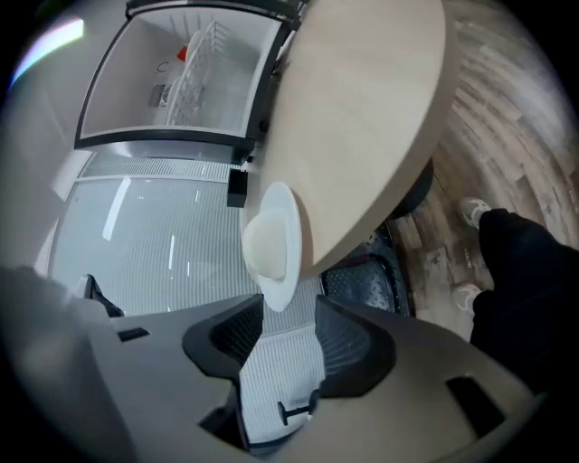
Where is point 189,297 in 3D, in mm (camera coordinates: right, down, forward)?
(-563, 378, 626)

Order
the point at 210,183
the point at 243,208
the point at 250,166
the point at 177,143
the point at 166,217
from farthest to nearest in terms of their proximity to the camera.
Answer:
1. the point at 210,183
2. the point at 166,217
3. the point at 243,208
4. the point at 250,166
5. the point at 177,143

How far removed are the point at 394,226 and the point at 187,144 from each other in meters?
0.931

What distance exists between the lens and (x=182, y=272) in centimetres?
65.8

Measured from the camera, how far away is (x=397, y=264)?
0.501 m

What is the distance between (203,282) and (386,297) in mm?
959

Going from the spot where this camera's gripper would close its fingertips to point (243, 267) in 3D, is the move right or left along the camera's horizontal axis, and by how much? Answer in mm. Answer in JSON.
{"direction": "left", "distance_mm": 282}

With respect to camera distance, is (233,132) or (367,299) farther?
(367,299)

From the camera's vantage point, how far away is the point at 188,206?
31.81 inches

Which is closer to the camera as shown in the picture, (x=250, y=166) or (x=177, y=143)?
(x=177, y=143)

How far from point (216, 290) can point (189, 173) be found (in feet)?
2.895

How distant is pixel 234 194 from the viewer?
0.492 metres

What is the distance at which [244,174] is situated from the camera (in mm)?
511

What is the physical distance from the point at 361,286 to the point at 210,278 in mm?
853

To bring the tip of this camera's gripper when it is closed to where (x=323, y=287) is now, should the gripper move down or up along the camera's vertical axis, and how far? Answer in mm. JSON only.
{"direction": "down", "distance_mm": 361}

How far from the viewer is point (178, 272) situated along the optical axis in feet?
2.127

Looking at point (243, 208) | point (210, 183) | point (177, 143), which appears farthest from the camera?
point (210, 183)

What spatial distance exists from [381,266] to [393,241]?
129mm

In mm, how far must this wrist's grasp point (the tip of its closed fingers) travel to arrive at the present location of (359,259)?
696

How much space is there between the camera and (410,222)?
58.4 cm

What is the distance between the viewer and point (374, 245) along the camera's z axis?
62.8cm

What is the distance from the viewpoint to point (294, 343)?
2.372 feet

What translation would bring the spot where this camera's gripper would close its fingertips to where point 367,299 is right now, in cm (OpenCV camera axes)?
(40.9, 30.0, 49.8)

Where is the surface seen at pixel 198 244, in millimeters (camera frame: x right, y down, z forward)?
(-564, 84, 758)

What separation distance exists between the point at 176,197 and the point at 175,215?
14.6cm

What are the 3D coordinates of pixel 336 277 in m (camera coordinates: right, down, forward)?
(0.305, 0.297, 0.828)
